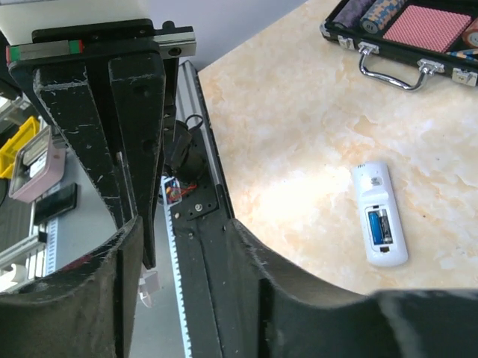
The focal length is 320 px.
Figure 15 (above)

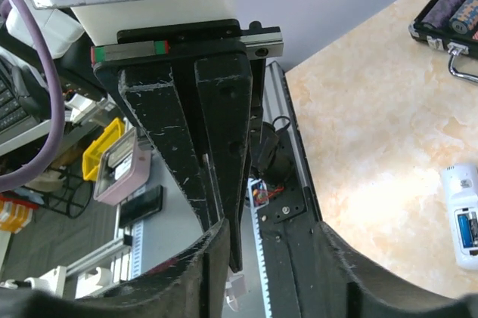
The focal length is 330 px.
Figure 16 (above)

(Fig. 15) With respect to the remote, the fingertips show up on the left side of the frame.
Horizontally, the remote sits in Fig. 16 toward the right.
